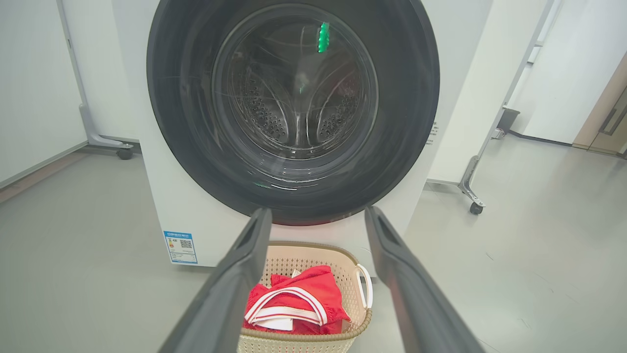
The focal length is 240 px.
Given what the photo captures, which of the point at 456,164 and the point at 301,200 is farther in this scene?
the point at 456,164

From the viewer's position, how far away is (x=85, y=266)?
1.645 feet

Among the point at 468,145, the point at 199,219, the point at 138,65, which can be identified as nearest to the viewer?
the point at 138,65

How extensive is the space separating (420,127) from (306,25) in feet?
0.84

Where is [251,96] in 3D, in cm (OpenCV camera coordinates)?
(-12.4, -18.2, 47.6)

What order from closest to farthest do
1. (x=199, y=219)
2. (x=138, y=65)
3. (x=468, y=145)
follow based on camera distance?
(x=138, y=65) → (x=199, y=219) → (x=468, y=145)

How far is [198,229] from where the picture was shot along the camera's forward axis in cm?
55.9

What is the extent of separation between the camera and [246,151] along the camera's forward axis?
48.3 centimetres

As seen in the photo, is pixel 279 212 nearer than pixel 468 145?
Yes

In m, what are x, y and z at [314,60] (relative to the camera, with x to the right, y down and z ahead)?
(0.001, -0.236, 0.440)

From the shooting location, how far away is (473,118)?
101.3 centimetres

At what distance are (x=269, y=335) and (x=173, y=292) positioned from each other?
0.27 metres

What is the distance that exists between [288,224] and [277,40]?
0.35 meters

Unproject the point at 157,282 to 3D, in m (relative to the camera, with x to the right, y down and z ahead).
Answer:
(-0.351, 0.212, 0.528)

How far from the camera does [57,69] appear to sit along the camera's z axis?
802 mm

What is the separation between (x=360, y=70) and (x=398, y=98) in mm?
82

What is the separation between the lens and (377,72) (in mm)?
394

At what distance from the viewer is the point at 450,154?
1.11 m

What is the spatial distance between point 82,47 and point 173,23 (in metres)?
0.84

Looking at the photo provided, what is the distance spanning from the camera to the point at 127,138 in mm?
1021

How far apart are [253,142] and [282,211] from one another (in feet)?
0.50

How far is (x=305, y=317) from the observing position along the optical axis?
1.523 ft

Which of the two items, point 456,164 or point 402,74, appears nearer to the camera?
point 402,74
